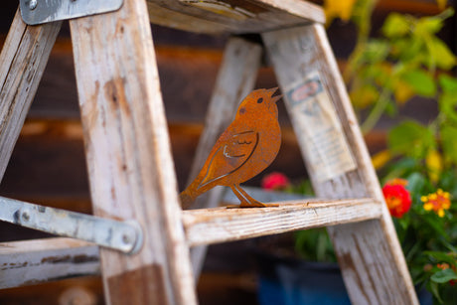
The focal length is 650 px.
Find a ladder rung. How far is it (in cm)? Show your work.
Position in the image: (273, 220)
Edge pixels: (186, 228), (380, 208)
Apparent size = sqrt((380 - 186)^2 + (228 - 208)^2) = 195 px
True size: about 13.5 cm
Distance from the camera = focal length * true size / apparent size = 650 * 13.5 / 195 = 45.0 cm
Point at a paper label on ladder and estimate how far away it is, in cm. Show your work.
Position in the image: (319, 128)
Edge pixels: (301, 79), (335, 177)
Apparent size = sqrt((335 - 301)^2 + (177 - 79)^2) = 104 px
True size: about 9.4 cm
Distance from the camera = focal length * true size / apparent size = 650 * 9.4 / 104 = 58.8 cm
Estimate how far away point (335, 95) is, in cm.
58.1
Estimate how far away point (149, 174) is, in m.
0.40
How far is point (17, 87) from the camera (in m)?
0.48
